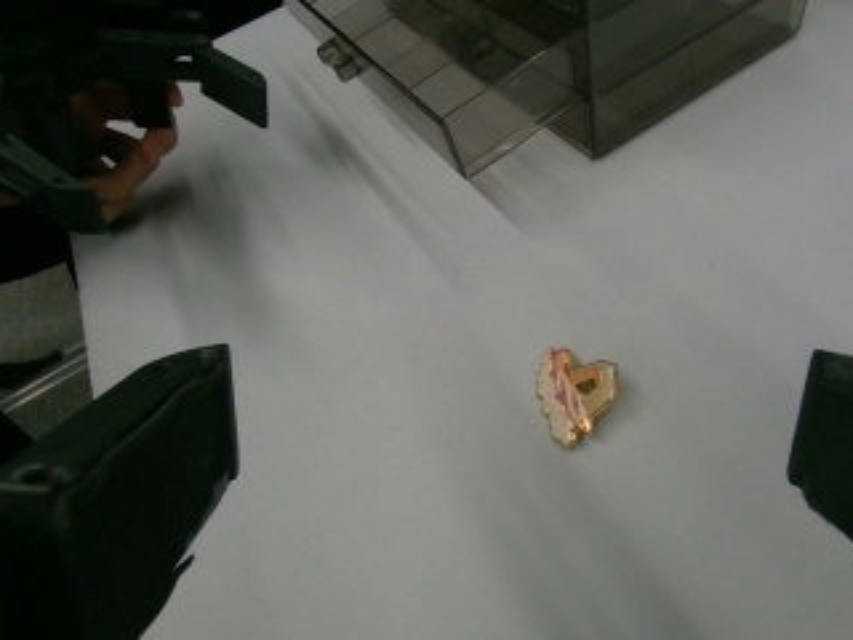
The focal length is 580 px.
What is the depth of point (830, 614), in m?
0.157
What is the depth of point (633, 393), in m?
0.208
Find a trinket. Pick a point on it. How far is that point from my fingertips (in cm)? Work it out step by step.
Where the fingertips would meet: pixel (498, 353), depth: about 11.2 cm
Trinket: pixel (574, 393), depth: about 20.5 cm
Forward = object depth - fingertip depth = 20.5 - 11.2 = 9.3 cm
Right of the fingertips: about 3.4 cm
Down from the fingertips: about 1.9 cm
Total distance = sqrt(forward^2 + right^2 + down^2) = sqrt(9.3^2 + 3.4^2 + 1.9^2) = 10.1 cm
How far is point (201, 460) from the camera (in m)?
0.074
